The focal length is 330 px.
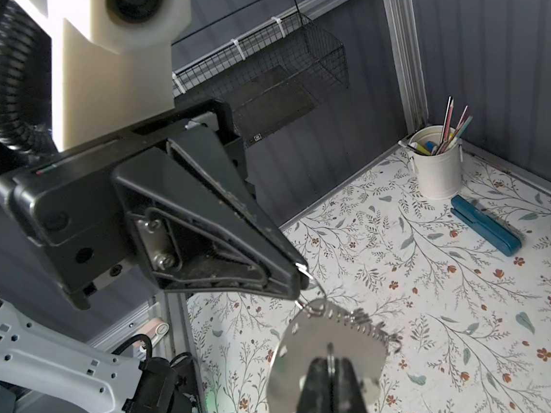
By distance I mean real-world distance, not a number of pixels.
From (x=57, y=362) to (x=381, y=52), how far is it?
2.576ft

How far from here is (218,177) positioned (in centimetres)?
14.1

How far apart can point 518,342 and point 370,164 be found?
0.524 m

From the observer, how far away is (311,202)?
2.864ft

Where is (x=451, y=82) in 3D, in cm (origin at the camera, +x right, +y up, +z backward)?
(41.0, 27.2, -68.6)

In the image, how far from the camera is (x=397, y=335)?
511 mm

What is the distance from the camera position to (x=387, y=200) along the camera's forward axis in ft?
2.322

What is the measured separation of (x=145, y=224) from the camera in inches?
5.83

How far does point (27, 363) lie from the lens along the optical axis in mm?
428

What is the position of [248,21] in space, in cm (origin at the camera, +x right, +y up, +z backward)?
(-4.6, 32.4, -61.1)

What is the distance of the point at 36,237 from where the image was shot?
0.143 metres

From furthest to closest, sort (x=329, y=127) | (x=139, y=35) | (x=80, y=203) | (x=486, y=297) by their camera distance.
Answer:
(x=329, y=127) → (x=486, y=297) → (x=80, y=203) → (x=139, y=35)

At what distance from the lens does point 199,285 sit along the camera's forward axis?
0.161 meters

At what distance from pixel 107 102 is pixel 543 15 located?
59.7 cm

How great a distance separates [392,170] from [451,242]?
0.809 feet

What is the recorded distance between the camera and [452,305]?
498mm

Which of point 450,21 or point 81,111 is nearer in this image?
point 81,111

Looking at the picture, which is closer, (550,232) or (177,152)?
(177,152)

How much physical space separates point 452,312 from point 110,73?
0.538 m

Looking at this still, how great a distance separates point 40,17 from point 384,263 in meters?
0.592

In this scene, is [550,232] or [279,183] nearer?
[550,232]

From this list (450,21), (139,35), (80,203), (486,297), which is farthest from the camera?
(450,21)

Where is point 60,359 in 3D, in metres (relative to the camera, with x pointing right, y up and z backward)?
(-0.249, -0.170, -0.450)
